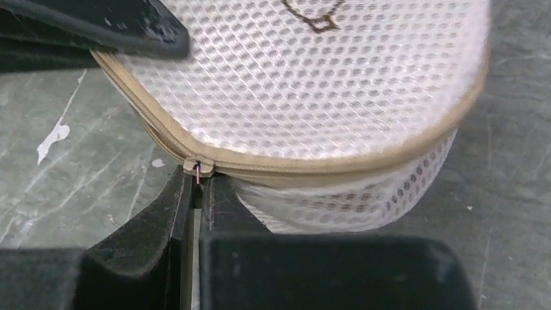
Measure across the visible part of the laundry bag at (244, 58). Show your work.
Physical size ≈ 13.5 cm
Opposite edges: (97, 58), (487, 58)
Size in pixels = 487 - 97 = 390 px
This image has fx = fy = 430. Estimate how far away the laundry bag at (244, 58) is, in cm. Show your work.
Distance from the camera = focal length * physical size / size in pixels = 430 * 13.5 / 390 = 14.9 cm
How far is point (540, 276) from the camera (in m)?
0.224
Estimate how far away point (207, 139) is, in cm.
14.0
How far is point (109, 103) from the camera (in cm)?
30.8
